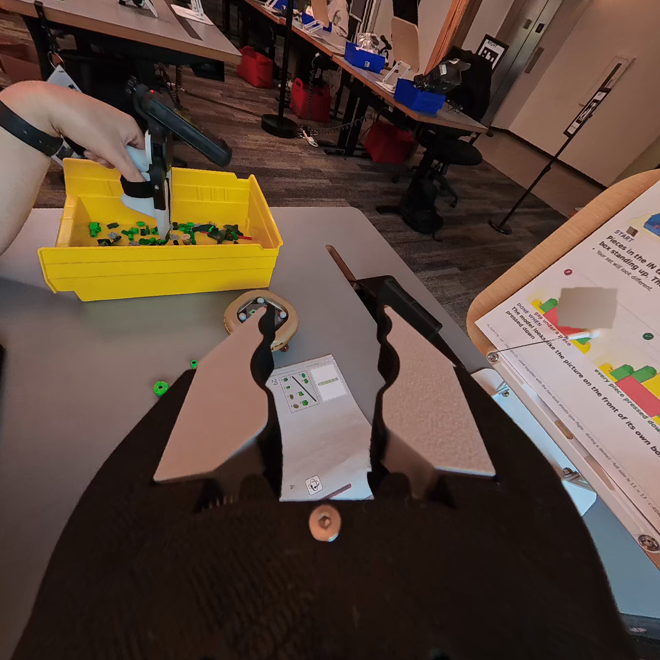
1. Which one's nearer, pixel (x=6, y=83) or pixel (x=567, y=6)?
Pixel (x=6, y=83) is nearer.
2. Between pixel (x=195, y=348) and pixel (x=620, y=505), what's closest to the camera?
Pixel (x=620, y=505), it seems.
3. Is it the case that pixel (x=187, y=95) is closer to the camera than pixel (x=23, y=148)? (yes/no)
no
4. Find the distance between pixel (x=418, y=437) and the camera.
Maybe 7.0cm.
